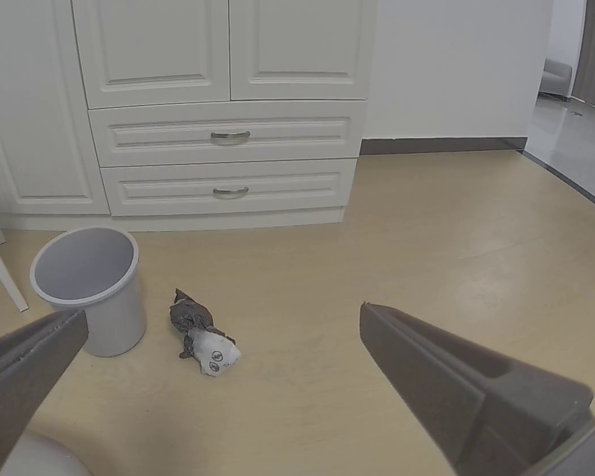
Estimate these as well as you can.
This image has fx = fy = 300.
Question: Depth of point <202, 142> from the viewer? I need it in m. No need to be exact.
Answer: About 0.76 m from the camera.

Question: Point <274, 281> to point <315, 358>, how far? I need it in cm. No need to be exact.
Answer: ~25 cm

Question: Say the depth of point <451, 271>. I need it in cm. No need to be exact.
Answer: 96 cm.

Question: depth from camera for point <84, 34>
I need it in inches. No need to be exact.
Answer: Point <84, 34> sits about 19 in away.

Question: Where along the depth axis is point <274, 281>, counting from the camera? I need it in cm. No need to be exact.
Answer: Approximately 86 cm.

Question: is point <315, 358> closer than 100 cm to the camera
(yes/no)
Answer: Yes.

